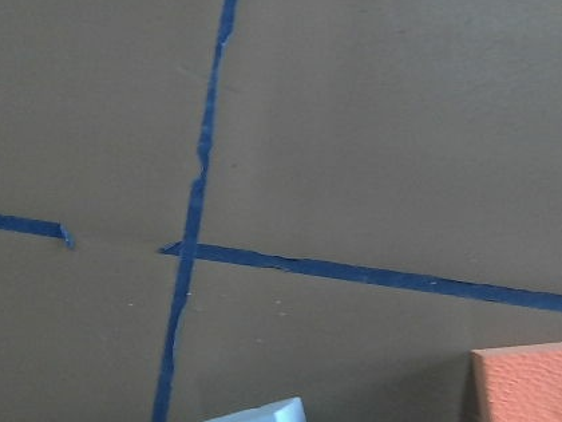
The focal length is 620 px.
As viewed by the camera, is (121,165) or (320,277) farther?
(121,165)

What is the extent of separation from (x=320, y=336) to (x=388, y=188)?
0.099 m

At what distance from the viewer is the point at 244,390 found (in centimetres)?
37.4

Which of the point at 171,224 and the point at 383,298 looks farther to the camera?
the point at 171,224

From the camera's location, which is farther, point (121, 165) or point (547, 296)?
point (121, 165)

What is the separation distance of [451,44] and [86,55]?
0.241 metres

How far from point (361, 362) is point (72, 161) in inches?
9.07

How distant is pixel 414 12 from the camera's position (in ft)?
1.276

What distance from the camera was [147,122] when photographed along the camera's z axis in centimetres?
41.8

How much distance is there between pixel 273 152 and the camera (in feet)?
1.296

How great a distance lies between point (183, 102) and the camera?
41.4 cm

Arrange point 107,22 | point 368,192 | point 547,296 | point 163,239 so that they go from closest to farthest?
point 547,296 → point 368,192 → point 163,239 → point 107,22

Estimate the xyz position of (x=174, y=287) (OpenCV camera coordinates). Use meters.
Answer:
(-0.067, 0.048, 0.395)

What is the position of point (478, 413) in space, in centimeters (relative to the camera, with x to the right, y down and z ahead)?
(11.3, 11.6, 34.1)

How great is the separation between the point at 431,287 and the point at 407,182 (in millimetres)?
65

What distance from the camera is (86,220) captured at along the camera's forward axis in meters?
0.417

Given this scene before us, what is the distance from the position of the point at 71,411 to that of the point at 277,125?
223mm

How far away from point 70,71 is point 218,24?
0.106 m

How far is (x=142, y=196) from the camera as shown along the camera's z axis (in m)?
0.410

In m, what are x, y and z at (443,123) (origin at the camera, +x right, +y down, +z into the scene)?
(0.099, -0.053, 0.373)

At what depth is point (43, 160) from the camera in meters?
0.431

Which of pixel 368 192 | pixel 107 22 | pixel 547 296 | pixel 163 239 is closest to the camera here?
pixel 547 296

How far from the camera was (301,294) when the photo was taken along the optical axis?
0.376m
